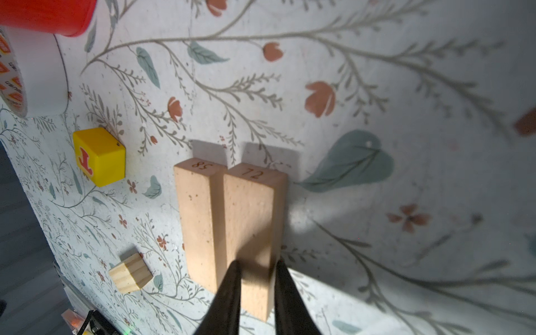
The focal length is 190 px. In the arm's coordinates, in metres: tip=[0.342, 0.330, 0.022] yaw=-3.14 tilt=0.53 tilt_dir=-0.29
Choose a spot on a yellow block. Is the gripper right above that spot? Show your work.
Yellow block: at (99, 151)
Where the gripper would land: (256, 270)
Gap right in the picture ~ -0.118 m
Gap up in the picture ~ 0.044 m
Picture right, in the arm's axes = (cos(yaw), sin(yaw)) = (cos(-3.14), sin(-3.14)) = (-1.000, -0.002)
Picture up, in the arm's axes = (-sin(yaw), cos(yaw)) = (0.002, -1.000)
Move = gap right * picture right + gap up * picture up = -0.118 * (-1.000, -0.002) + 0.044 * (0.002, -1.000) = (0.118, -0.044) m
Target = tip + move = (0.342, 0.330) + (0.118, -0.044) = (0.460, 0.286) m
Distance to move = sqrt(0.118**2 + (-0.044)**2) = 0.126 m
Lined up (within 0.02 m)? 0.126 >= 0.02, so no
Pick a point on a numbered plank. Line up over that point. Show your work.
Numbered plank: at (198, 173)
Where the gripper would land: (256, 270)
Gap right in the picture ~ -0.029 m
Gap up in the picture ~ 0.045 m
Picture right, in the arm's axes = (cos(yaw), sin(yaw)) = (cos(-3.14), sin(-3.14)) = (-1.000, -0.002)
Picture up, in the arm's axes = (-sin(yaw), cos(yaw)) = (0.002, -1.000)
Move = gap right * picture right + gap up * picture up = -0.029 * (-1.000, -0.002) + 0.045 * (0.002, -1.000) = (0.029, -0.045) m
Target = tip + move = (0.342, 0.330) + (0.029, -0.045) = (0.371, 0.285) m
Distance to move = sqrt(0.029**2 + (-0.045)**2) = 0.054 m
Already lined up (within 0.02 m)? 0.054 >= 0.02, so no
